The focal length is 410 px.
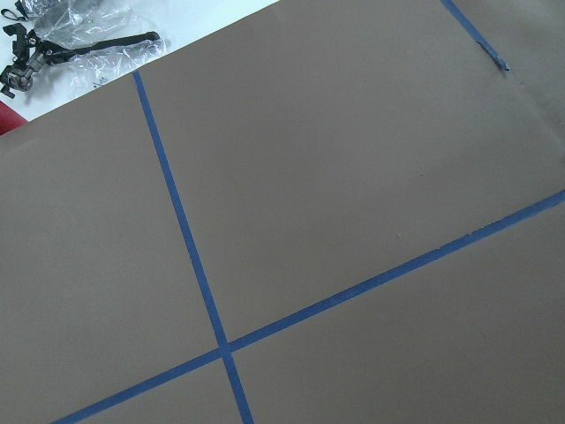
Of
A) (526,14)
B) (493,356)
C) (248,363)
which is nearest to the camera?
(493,356)

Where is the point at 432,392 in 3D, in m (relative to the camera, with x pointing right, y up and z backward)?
(0.133, -0.159, -0.365)

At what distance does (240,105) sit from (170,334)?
0.283 meters

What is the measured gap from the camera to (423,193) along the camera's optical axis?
1.411ft

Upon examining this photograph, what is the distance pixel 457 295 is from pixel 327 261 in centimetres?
12.8

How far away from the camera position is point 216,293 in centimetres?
43.6

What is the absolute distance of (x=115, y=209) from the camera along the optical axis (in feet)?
1.631

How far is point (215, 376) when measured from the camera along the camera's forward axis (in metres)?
0.406

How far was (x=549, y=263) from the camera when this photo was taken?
1.254ft

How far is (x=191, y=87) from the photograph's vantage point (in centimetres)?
54.0

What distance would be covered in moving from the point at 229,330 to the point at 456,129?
12.77 inches

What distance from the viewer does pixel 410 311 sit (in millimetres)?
392

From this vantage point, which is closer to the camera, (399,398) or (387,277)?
(399,398)

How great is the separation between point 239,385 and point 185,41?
562 mm

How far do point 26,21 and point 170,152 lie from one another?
472 mm

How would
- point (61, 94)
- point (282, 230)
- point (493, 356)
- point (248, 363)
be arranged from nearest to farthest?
1. point (493, 356)
2. point (248, 363)
3. point (282, 230)
4. point (61, 94)

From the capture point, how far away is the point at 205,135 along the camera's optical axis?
509 mm

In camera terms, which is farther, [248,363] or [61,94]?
[61,94]

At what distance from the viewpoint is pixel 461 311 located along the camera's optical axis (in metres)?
0.383

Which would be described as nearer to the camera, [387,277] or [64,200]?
[387,277]

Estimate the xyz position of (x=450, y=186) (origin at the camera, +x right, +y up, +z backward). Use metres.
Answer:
(0.174, 0.029, -0.427)

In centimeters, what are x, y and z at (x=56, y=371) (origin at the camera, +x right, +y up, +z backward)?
(-24.3, -16.9, -43.9)

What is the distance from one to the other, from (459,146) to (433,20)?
176mm
